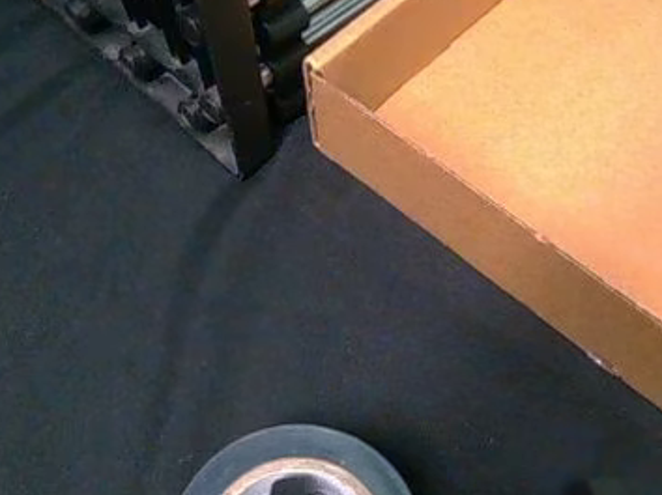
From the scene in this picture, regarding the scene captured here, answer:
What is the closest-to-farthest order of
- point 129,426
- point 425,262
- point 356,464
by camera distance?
1. point 356,464
2. point 129,426
3. point 425,262

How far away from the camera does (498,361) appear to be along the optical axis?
0.21 m

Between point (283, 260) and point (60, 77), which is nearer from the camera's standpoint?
point (283, 260)

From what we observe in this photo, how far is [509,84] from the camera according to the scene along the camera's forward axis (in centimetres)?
26.0

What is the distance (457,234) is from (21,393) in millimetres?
132

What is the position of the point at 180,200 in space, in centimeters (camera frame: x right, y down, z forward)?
(-4.8, -1.5, 24.6)

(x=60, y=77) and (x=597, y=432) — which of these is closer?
(x=597, y=432)

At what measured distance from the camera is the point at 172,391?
21.2 centimetres

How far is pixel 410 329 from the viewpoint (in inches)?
8.51

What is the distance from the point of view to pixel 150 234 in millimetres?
240

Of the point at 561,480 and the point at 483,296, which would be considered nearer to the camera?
the point at 561,480

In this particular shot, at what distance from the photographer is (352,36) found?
22.3 cm

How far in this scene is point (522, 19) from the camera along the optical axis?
27.6cm

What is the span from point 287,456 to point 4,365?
90 mm

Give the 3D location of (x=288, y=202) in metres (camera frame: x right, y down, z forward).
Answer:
(-0.013, -0.014, 0.242)

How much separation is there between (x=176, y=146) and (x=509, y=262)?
120 mm

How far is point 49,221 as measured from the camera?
24.5 centimetres

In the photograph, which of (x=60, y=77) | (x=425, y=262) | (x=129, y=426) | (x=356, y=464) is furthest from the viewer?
(x=60, y=77)

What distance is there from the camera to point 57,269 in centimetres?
23.5

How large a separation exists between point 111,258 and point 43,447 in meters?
0.06

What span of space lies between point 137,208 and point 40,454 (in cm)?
8.1

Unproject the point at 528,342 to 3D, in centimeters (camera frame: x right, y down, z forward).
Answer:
(5.8, 2.8, 21.1)

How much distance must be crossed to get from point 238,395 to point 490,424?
71mm
